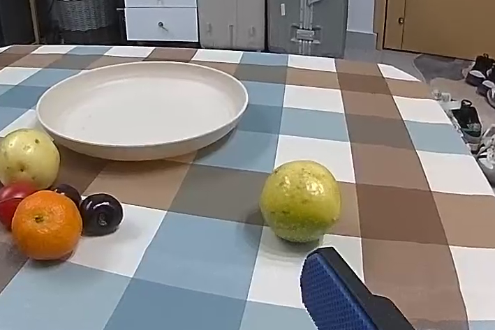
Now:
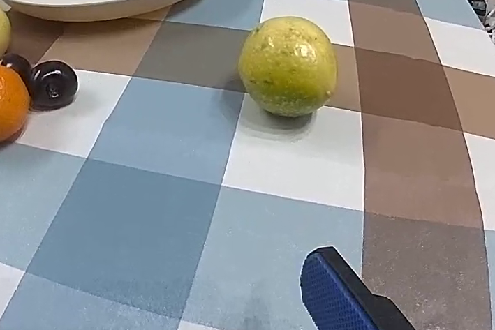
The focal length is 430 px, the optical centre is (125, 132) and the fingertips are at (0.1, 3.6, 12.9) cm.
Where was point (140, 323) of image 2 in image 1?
out of view
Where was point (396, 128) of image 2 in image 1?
[391, 247]
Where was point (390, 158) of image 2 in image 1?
[386, 273]
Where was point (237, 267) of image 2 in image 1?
out of view
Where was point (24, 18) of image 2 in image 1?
[69, 152]
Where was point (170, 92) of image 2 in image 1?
[200, 225]
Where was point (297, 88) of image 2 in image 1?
[309, 216]
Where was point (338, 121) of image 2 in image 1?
[342, 246]
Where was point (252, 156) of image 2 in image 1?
[271, 276]
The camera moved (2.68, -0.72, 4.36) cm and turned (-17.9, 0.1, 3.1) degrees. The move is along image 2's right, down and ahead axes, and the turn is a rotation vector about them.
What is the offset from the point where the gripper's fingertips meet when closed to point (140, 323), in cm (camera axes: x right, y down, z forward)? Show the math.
In image 1: out of view, so can't triangulate
Depth by eye ~ 15.8 cm
Right of the camera ~ 0.6 cm
Down from the camera ~ 7.5 cm
From the fingertips = (right, down, depth) - fingertips = (0.6, 7.5, 15.8) - (0.1, 3.6, 12.9) = (0.5, 3.9, 2.9) cm
Between the fingers? no
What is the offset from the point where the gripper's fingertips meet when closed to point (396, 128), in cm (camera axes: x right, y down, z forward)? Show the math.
In image 1: (391, 247)
Lens distortion: too large to triangulate
Depth by eye ~ 21.1 cm
Right of the camera ~ 15.5 cm
Down from the camera ~ -0.3 cm
From the fingertips = (right, down, depth) - fingertips = (15.5, -0.3, 21.1) - (0.1, 3.6, 12.9) = (15.4, -3.9, 8.2) cm
Between the fingers? no
